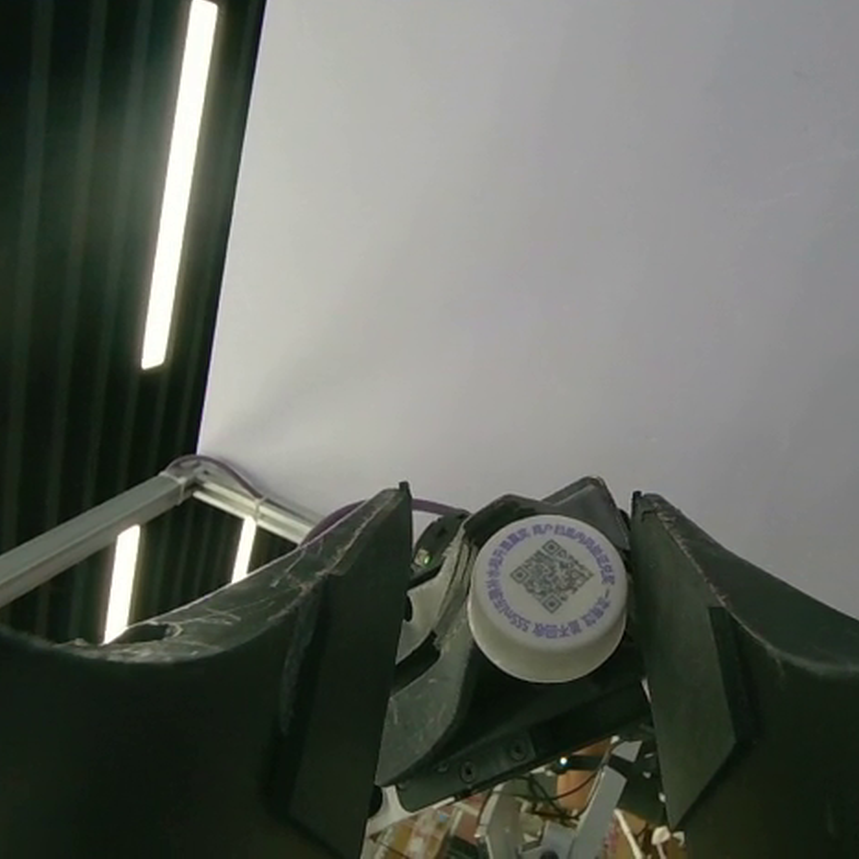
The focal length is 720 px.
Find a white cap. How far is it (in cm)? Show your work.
Location: (547, 602)
Edge pixels: (547, 515), (547, 681)
Span in the image = 681 - 515 = 166 px
True span ~ 3.0 cm
Depth = focal length * true span / span in the image = 720 * 3.0 / 166 = 13.0 cm
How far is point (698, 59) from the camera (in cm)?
62.9
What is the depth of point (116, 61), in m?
1.887
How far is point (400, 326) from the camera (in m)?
0.775
